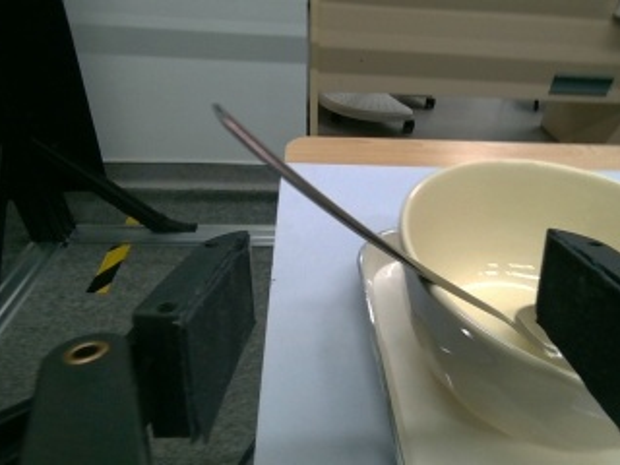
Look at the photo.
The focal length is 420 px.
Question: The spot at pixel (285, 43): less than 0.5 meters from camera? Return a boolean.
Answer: False

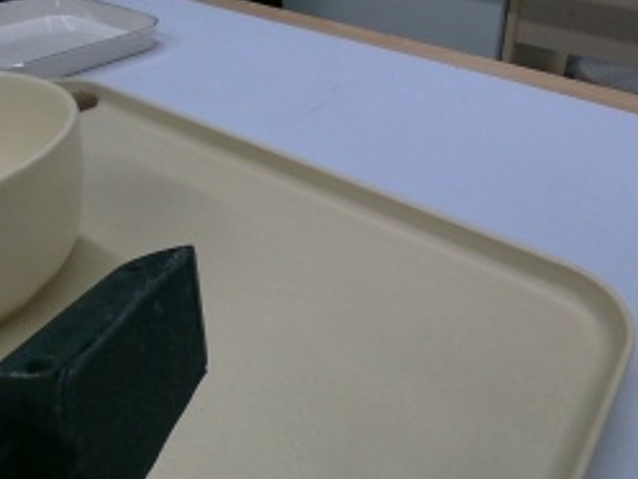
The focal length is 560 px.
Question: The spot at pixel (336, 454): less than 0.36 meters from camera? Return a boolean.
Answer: True

